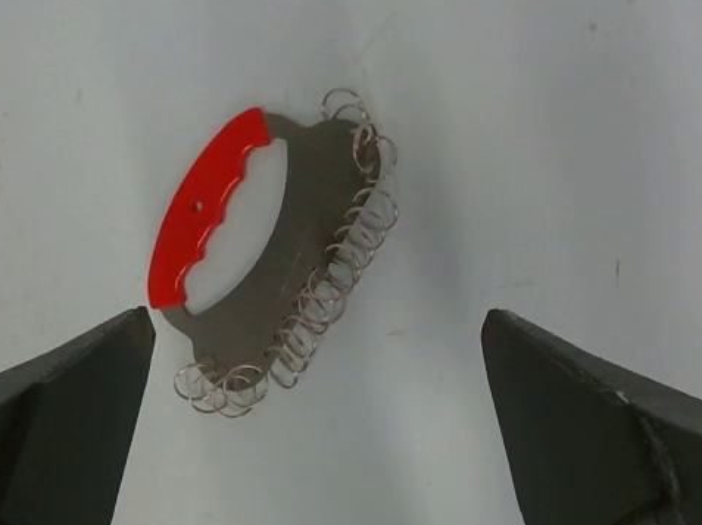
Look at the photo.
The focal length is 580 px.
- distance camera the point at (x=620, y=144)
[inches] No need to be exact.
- 10 inches
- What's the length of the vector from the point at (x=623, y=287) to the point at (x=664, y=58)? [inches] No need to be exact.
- 4 inches
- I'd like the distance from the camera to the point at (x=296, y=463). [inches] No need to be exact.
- 12 inches
